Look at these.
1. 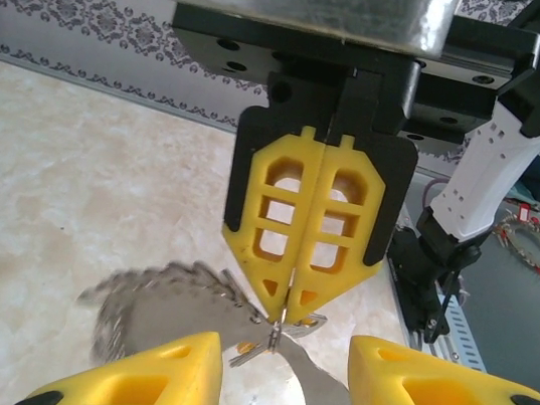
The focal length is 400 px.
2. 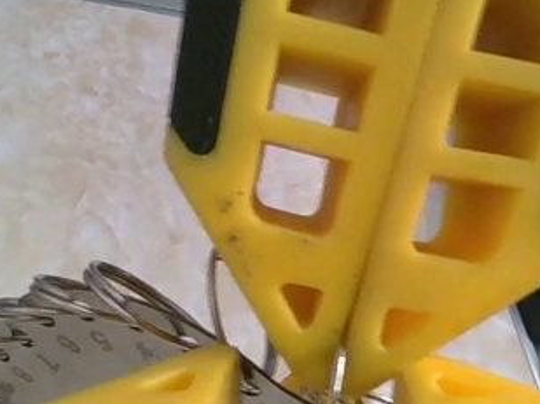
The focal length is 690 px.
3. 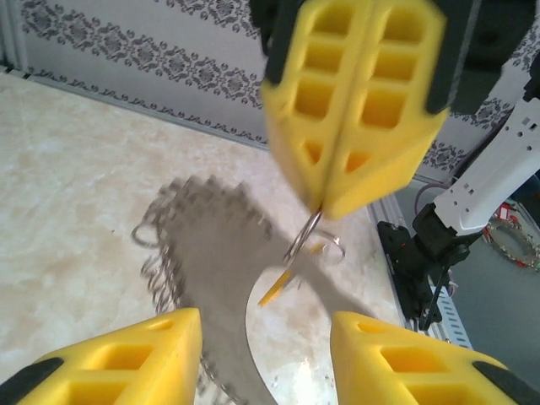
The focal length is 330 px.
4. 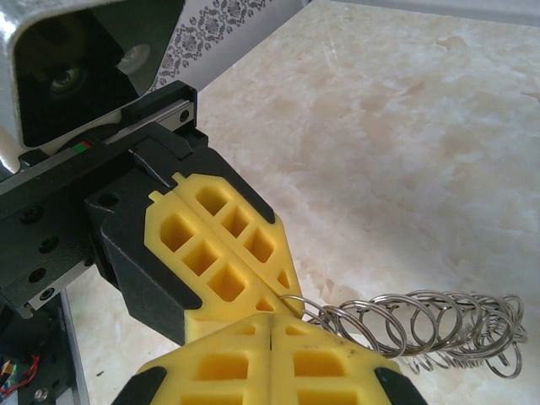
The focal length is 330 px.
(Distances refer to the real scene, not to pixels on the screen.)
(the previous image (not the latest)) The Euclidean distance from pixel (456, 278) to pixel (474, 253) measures 12 centimetres.
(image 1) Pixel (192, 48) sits 12 centimetres from the camera.
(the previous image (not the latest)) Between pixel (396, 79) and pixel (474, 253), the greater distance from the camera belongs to pixel (474, 253).
